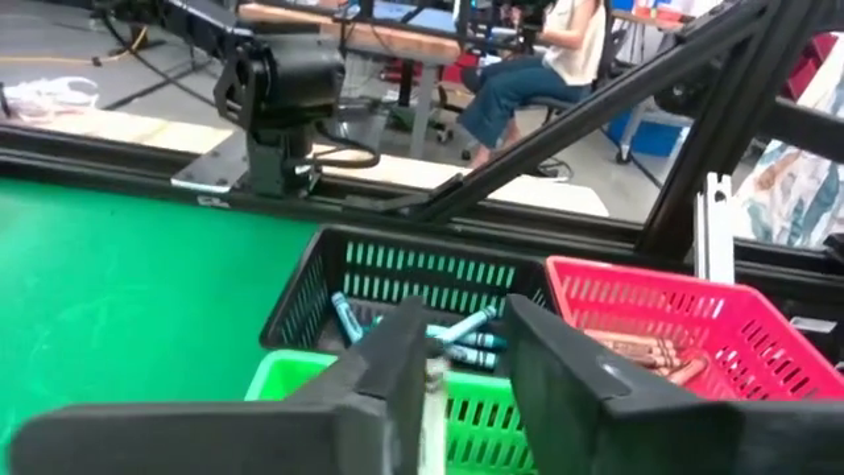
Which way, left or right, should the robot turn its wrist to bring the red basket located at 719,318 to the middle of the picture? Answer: right
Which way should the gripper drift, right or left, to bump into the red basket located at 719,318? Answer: right
